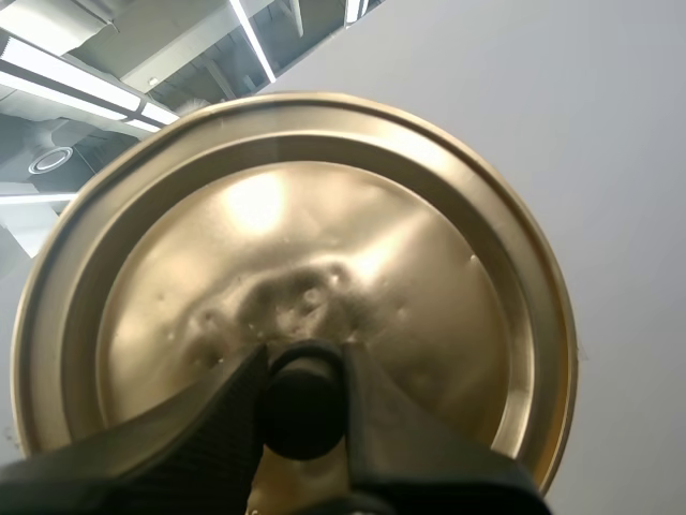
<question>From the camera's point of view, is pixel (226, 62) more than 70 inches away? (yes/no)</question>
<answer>yes</answer>
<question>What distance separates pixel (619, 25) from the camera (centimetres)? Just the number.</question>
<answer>35.5</answer>
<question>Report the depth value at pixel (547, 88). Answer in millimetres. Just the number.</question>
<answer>368</answer>
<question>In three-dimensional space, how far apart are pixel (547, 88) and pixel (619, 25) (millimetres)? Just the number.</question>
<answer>76</answer>
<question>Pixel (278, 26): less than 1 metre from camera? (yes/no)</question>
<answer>no</answer>
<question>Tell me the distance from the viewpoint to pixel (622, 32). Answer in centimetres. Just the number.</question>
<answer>35.5</answer>
